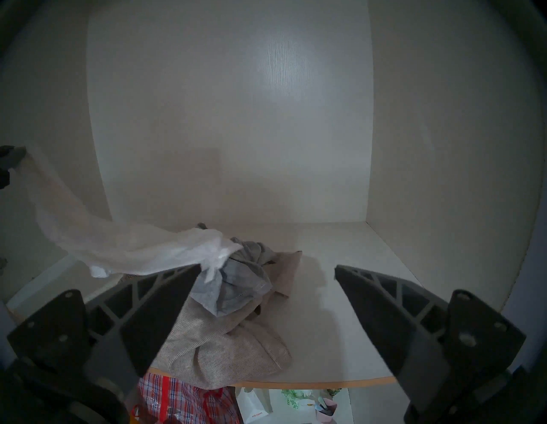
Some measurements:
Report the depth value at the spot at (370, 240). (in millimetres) 562 millimetres
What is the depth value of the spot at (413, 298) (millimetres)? 70 millimetres
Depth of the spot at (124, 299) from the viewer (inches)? 2.8 inches
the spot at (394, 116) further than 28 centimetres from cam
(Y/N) Y
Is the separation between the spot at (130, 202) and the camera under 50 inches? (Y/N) Y
